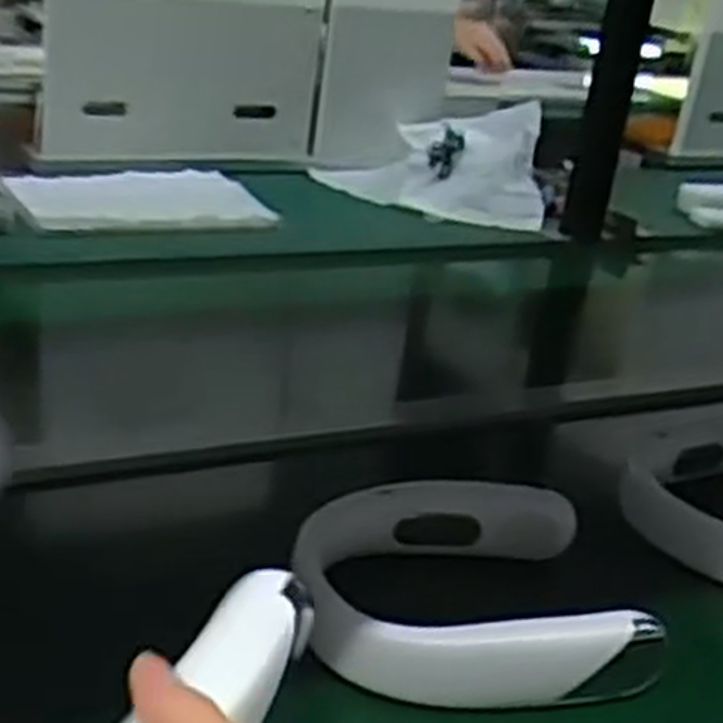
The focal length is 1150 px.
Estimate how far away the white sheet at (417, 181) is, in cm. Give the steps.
Endpoints: (308, 172), (532, 166)
True size ~ 32.4 cm
Apparent size = sqrt((532 - 308)**2 + (172 - 166)**2) = 224 px
Distance = focal length * true size / apparent size = 1150 * 32.4 / 224 = 166.3 cm
